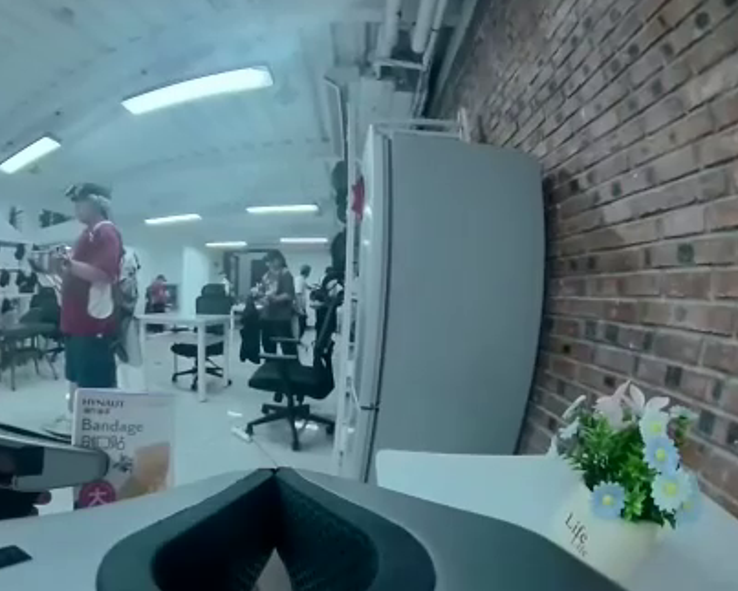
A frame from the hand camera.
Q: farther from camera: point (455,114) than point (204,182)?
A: No.
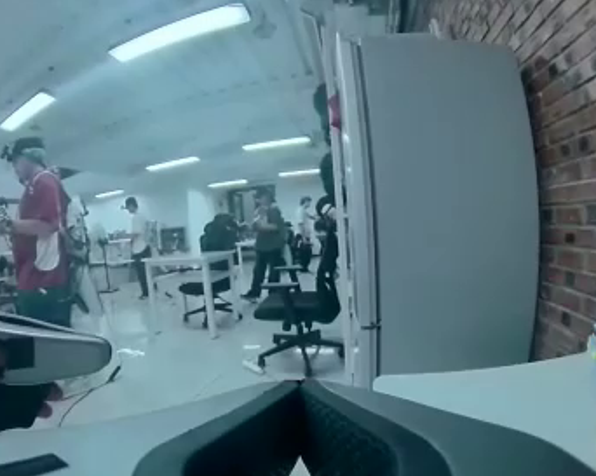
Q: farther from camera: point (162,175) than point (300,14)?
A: Yes.
